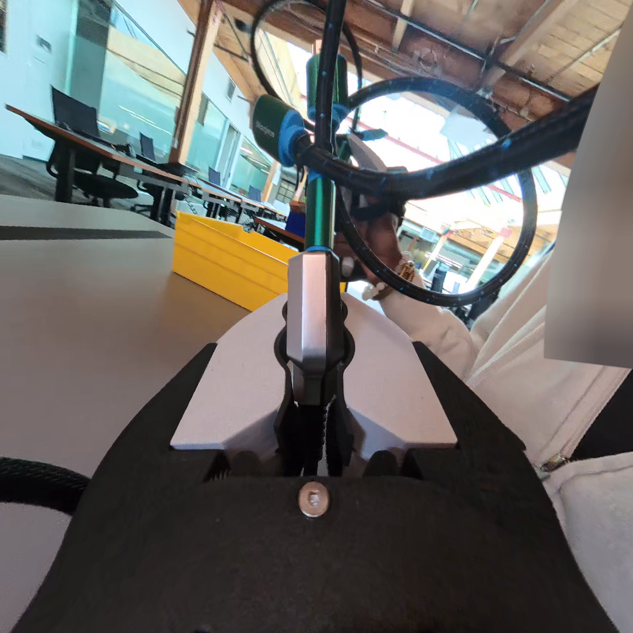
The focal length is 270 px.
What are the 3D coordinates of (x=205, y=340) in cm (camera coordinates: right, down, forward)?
(-13.3, 2.8, 31.7)

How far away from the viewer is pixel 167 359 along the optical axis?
258 millimetres

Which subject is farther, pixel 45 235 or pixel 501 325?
pixel 45 235

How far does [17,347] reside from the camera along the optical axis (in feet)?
0.662

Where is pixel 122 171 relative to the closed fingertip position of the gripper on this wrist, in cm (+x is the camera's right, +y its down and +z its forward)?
(-144.9, -107.3, 184.4)

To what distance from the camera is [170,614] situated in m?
0.037

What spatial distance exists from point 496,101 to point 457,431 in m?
4.922

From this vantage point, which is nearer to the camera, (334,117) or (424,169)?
(424,169)

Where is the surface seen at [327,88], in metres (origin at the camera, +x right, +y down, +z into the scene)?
(0.004, -0.086, 0.100)

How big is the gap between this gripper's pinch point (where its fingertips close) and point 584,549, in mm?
206

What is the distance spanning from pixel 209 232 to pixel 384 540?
455 millimetres

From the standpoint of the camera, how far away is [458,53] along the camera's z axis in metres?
3.312

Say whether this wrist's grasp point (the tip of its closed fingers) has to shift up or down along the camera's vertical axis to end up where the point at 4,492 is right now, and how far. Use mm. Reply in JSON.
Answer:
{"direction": "down", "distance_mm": 48}

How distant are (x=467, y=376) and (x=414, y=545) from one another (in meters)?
0.358

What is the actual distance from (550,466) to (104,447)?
0.293 meters

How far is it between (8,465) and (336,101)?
157 millimetres

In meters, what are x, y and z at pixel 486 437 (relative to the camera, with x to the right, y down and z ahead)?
(0.041, 0.029, 0.064)

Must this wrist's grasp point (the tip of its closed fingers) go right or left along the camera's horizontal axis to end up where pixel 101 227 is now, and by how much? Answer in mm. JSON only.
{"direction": "left", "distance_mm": 426}

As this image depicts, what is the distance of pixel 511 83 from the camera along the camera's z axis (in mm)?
3338

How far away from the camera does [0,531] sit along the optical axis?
0.115m

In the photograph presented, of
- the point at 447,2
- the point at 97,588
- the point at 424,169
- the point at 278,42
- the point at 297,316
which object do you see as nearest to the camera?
the point at 97,588

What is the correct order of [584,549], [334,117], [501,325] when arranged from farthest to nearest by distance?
[501,325] → [584,549] → [334,117]

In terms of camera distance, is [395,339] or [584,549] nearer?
[395,339]

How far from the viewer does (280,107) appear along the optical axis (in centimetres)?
10.1

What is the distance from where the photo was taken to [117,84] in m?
4.110

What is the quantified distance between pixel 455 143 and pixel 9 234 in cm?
584.1

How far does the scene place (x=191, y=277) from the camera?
18.20 inches
